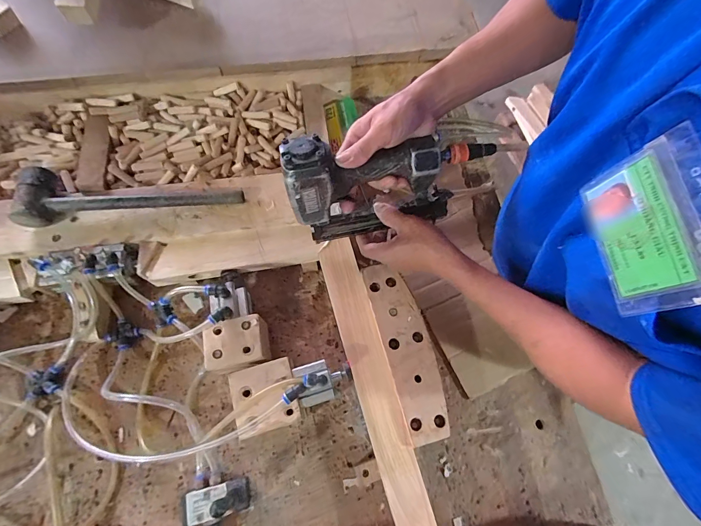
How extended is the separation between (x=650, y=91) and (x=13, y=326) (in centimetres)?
78.7

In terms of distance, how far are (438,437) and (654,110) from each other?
0.399m

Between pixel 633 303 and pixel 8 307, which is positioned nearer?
pixel 633 303

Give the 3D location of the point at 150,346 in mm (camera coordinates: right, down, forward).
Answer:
(-308, 128, 544)

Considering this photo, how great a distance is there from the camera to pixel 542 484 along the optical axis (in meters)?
0.483

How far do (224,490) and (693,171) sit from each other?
1.805 ft

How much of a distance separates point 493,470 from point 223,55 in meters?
0.771

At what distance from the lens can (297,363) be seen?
53.4cm

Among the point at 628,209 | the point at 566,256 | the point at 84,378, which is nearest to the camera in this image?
the point at 628,209

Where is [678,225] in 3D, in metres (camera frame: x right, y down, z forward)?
(0.195, -0.022, 0.210)

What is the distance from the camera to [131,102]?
2.023 feet

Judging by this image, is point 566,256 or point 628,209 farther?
point 566,256

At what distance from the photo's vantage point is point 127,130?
1.999 feet

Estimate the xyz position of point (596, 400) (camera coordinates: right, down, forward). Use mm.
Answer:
(235, 131, 337)

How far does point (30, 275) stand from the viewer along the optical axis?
0.526 metres

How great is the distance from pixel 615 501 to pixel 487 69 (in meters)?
1.490

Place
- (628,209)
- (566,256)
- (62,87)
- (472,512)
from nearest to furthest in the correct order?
(628,209) → (566,256) → (472,512) → (62,87)

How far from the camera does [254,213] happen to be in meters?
0.566

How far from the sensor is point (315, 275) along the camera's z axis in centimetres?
59.0

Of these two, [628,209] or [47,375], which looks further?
[47,375]

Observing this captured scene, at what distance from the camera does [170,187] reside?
579 millimetres

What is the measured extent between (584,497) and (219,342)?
1.761 feet

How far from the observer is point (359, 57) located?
2.081 ft
